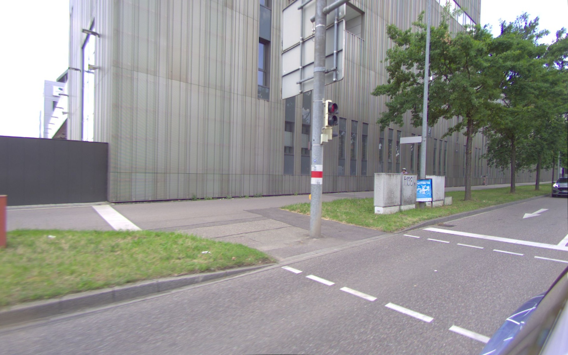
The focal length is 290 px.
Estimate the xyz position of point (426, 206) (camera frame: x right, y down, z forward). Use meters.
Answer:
(5.91, 1.24, 11.86)

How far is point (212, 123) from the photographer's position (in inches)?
521

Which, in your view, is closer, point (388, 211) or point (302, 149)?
point (388, 211)

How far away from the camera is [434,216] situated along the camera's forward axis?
31.1 feet

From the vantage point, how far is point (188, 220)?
27.3 ft

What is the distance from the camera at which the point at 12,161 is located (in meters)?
9.25

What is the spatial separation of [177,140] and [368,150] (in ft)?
45.8

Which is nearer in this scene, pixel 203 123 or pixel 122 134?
pixel 122 134

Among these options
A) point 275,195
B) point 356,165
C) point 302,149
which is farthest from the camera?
point 356,165

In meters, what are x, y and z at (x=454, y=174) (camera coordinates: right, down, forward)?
(19.01, 0.06, 31.95)

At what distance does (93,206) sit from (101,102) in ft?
14.9

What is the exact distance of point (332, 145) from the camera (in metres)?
18.6

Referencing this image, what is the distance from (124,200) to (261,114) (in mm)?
7418

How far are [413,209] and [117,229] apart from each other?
9.65 metres

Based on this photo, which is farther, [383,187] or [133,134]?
[133,134]

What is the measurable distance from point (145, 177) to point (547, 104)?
28.1 m

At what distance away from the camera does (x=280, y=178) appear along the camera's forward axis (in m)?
15.9

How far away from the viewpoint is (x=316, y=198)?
48.7ft

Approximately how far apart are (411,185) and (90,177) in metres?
11.8

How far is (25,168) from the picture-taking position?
9.46 metres

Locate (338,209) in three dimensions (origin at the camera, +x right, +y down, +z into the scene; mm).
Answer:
(2081, 1210, 10458)

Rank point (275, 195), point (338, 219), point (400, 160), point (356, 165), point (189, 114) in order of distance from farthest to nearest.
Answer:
point (400, 160), point (356, 165), point (275, 195), point (189, 114), point (338, 219)

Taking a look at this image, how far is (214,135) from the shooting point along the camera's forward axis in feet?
43.7
